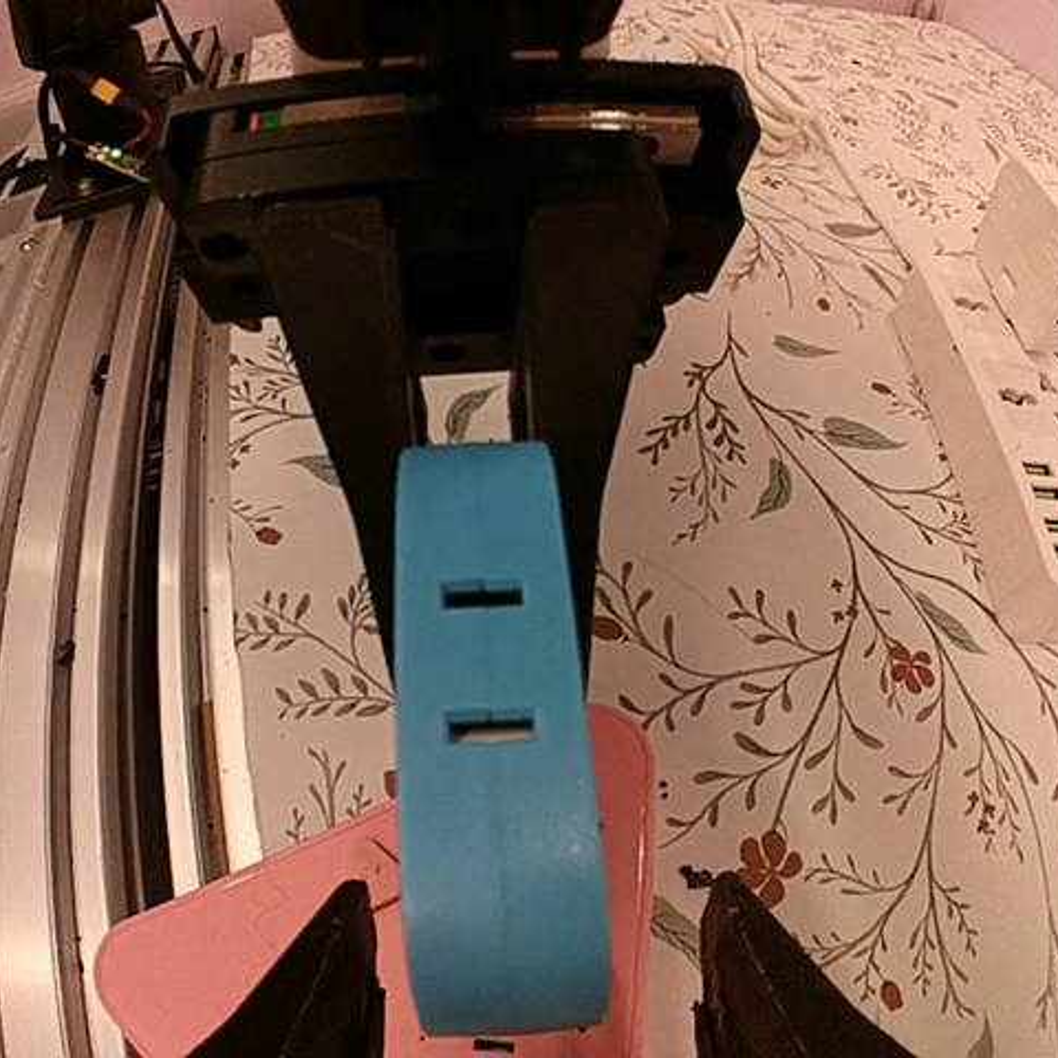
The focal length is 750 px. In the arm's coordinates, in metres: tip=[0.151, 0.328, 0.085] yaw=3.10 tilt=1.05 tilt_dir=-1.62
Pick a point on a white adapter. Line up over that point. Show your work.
White adapter: pixel (1041, 243)
Where the gripper would land: (536, 912)
Gap right in the image ≈ 0.181 m
Gap up in the image ≈ 0.187 m
Image right, in the arm's axes = (cos(yaw), sin(yaw)) = (cos(3.10), sin(3.10)) = (-0.999, 0.042)
Image up, in the arm's axes = (-sin(yaw), cos(yaw)) = (-0.042, -0.999)
Move = gap right · image right + gap up · image up = 0.181 · (-0.999, 0.042) + 0.187 · (-0.042, -0.999) = (-0.189, -0.179) m
New position = tip + move = (0.151, 0.328) + (-0.189, -0.179) = (-0.038, 0.149) m
Length of the move = √((-0.189)² + (-0.179)²) = 0.260 m
Lined up before moving (within 0.02 m)? 0.260 ≥ 0.02, so no
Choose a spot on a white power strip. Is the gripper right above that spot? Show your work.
White power strip: pixel (1050, 523)
Where the gripper would land: (536, 912)
Gap right in the image ≈ 0.158 m
Gap up in the image ≈ 0.098 m
Image right, in the arm's axes = (cos(yaw), sin(yaw)) = (cos(3.10), sin(3.10)) = (-0.999, 0.042)
Image up, in the arm's axes = (-sin(yaw), cos(yaw)) = (-0.042, -0.999)
Move = gap right · image right + gap up · image up = 0.158 · (-0.999, 0.042) + 0.098 · (-0.042, -0.999) = (-0.162, -0.091) m
New position = tip + move = (0.151, 0.328) + (-0.162, -0.091) = (-0.011, 0.237) m
Length of the move = √((-0.162)² + (-0.091)²) = 0.186 m
Lined up (within 0.02 m)? 0.186 ≥ 0.02, so no
